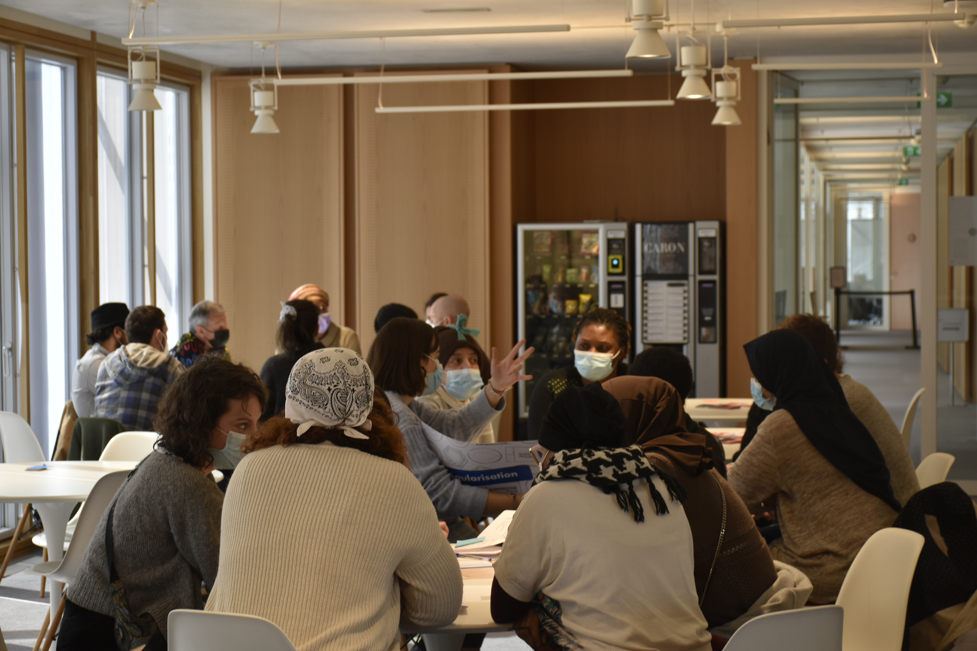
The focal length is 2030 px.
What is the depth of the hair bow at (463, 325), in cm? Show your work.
Endpoints: (458, 314), (477, 336)
Real size ≈ 9.4 cm
Size in pixels = √((477 − 458)² + (336 − 314)²) = 29 px
Depth = focal length × real size ÷ size in pixels = 2030 × 9.4 ÷ 29 = 658.0 cm
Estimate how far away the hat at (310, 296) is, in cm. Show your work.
Endpoints: (291, 293), (329, 306)
Real size ≈ 19.5 cm
Size in pixels = √((329 − 291)² + (306 − 293)²) = 40 px
Depth = focal length × real size ÷ size in pixels = 2030 × 19.5 ÷ 40 = 989.6 cm
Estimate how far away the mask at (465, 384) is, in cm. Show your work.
Endpoints: (443, 385), (483, 385)
Real size ≈ 13.1 cm
Size in pixels = 483 − 443 = 40 px
Depth = focal length × real size ÷ size in pixels = 2030 × 13.1 ÷ 40 = 664.8 cm
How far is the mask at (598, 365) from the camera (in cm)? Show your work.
Endpoints: (574, 354), (617, 354)
Real size ≈ 14.1 cm
Size in pixels = 617 − 574 = 43 px
Depth = focal length × real size ÷ size in pixels = 2030 × 14.1 ÷ 43 = 665.7 cm
